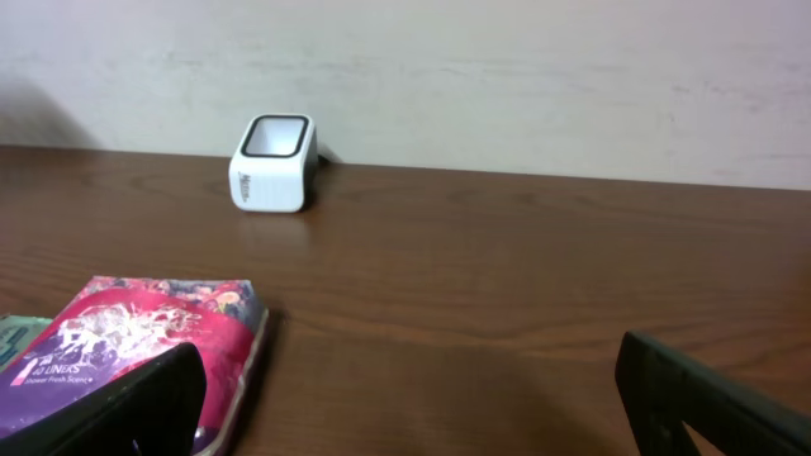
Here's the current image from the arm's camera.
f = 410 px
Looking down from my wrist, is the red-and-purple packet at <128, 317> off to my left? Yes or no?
yes
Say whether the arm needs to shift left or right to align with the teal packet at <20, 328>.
left
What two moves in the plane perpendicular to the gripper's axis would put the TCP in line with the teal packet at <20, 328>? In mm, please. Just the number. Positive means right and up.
[-263, -110]
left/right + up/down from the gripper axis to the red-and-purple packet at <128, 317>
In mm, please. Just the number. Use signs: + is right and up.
[-171, -86]
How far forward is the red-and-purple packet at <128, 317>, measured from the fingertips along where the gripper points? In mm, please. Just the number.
135
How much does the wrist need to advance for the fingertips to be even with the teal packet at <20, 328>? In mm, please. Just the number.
152
